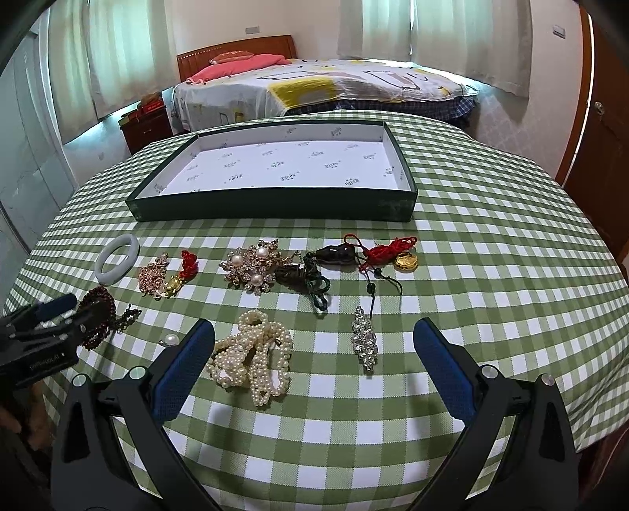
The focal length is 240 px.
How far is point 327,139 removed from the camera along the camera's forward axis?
36.1cm

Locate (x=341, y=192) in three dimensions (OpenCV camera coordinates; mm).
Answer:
(23, -52, 201)

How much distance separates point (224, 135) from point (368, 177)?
0.266 m

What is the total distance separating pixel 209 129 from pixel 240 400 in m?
0.582

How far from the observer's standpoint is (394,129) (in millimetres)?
384

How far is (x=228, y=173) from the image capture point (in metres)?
0.307

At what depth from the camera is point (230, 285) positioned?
0.182 metres

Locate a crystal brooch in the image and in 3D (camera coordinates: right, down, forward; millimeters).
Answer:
[364, 342], at (30, 53, 137)

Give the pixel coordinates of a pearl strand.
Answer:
[256, 354]

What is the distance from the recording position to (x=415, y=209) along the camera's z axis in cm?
23.2

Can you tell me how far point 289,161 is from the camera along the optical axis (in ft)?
1.027

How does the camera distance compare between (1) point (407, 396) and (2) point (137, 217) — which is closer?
(1) point (407, 396)

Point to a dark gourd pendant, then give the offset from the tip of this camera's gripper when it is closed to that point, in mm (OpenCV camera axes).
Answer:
(338, 252), offset (17, -38, 53)

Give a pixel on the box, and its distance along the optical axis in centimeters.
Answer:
[275, 204], 21.9 centimeters

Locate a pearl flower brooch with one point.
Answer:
(252, 265)

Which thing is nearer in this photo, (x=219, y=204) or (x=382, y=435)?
(x=382, y=435)

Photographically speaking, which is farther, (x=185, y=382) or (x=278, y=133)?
(x=278, y=133)

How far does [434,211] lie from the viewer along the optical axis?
23.0cm

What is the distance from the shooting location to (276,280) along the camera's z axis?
0.597 ft

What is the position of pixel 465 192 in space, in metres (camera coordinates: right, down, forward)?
(0.189, -0.077, 0.254)

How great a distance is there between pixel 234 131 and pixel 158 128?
6.497 feet

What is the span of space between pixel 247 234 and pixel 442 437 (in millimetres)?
222
